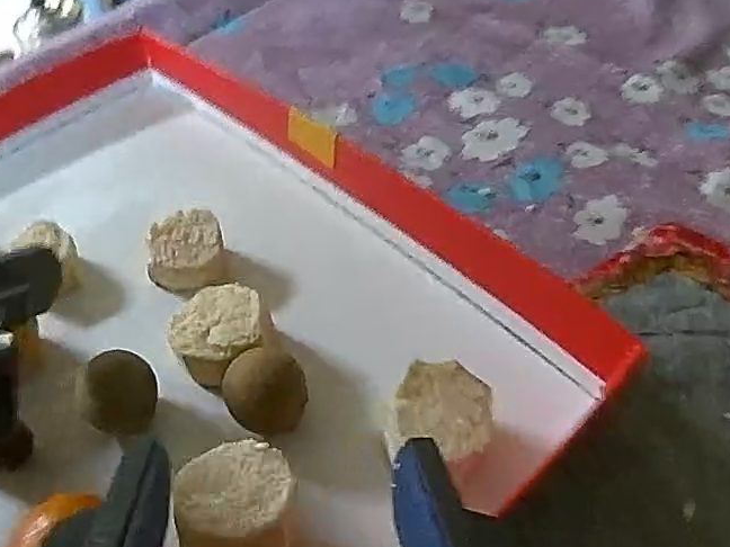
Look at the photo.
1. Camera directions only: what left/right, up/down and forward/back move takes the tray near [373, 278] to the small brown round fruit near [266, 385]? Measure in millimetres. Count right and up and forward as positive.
[-33, -26, -46]
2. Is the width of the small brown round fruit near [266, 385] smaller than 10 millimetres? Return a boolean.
false
